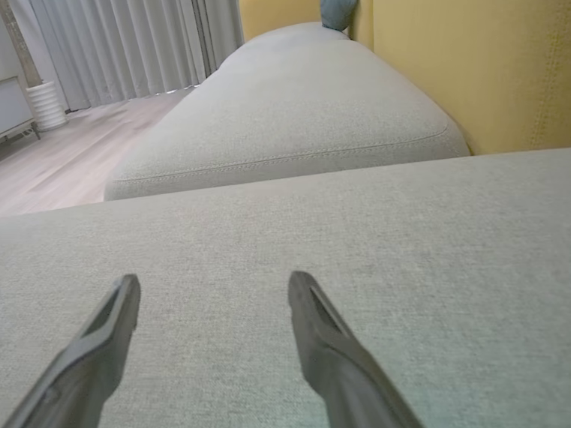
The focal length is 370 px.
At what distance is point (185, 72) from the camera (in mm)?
3549

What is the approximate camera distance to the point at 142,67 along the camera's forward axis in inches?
139.12

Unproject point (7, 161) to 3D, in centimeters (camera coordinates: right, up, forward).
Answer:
(-189.5, 38.3, 226.3)

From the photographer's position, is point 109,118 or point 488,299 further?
point 109,118

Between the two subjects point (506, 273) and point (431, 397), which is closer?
point (431, 397)

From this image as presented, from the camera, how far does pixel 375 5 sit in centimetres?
132.5

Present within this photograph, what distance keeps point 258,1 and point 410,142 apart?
240.0 centimetres

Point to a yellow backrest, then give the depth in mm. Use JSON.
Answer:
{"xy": [553, 45], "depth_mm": 437}

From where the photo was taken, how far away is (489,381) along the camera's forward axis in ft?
0.476

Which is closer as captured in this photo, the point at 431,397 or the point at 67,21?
the point at 431,397

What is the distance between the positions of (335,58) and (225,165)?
2.021ft

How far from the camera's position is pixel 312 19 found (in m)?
2.515

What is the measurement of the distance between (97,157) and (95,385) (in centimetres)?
217.0

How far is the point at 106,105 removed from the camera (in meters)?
3.686

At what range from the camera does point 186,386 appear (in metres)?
0.149

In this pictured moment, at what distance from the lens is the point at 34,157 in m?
2.204

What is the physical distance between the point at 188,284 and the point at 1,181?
2277 mm

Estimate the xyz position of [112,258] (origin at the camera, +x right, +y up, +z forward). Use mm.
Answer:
(-125, -32, 250)
